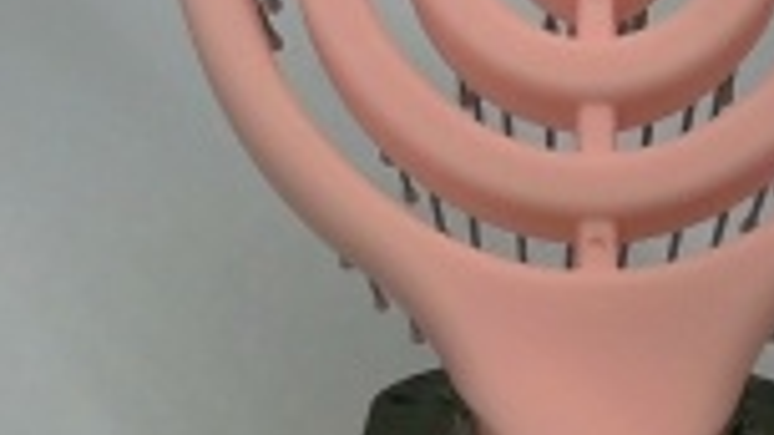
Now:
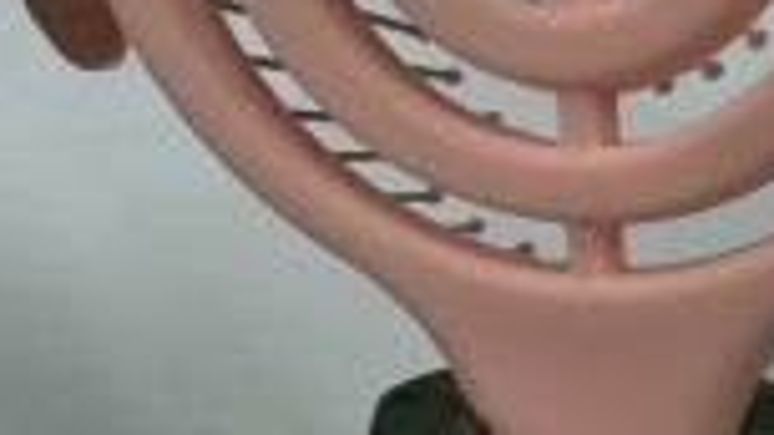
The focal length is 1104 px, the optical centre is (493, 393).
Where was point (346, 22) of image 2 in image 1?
moved
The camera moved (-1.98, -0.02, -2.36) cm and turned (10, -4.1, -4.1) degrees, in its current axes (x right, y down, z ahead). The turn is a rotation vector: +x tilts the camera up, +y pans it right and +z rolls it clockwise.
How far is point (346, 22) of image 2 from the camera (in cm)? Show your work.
Match in image 1: it moved, so can't triangulate
Estimated depth ≈ 7.7 cm
